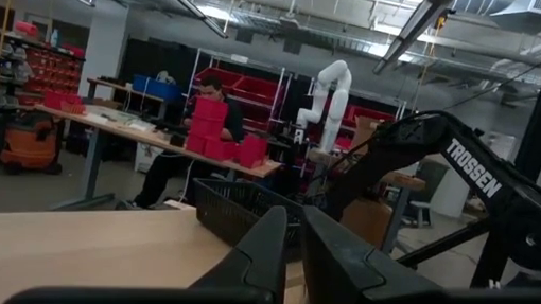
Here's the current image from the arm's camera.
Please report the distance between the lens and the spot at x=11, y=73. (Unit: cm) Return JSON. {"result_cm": 349.5}
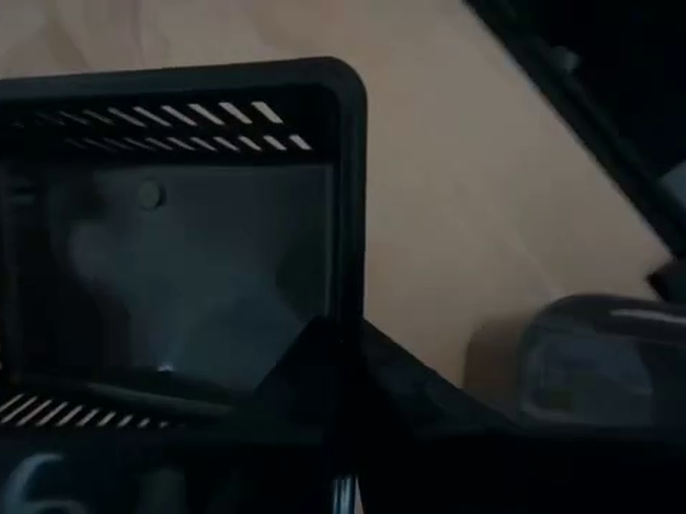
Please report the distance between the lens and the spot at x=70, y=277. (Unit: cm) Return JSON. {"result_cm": 17.1}
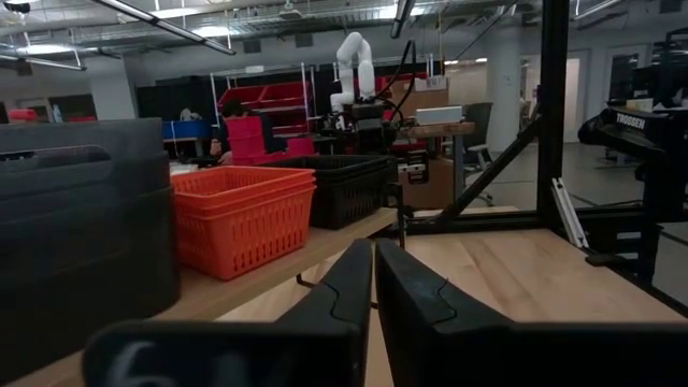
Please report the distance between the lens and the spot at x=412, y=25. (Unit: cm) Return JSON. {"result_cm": 518.4}
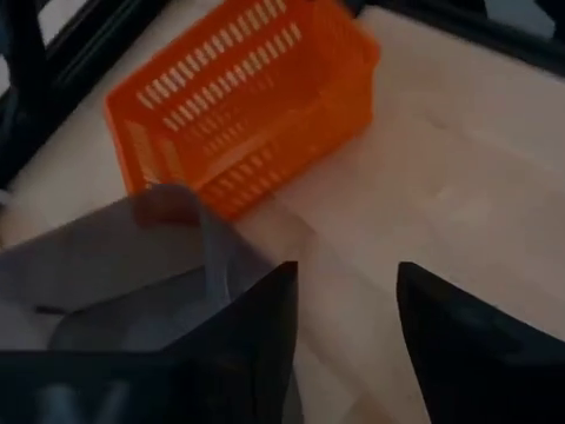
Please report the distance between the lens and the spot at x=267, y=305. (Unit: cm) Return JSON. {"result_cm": 7.6}
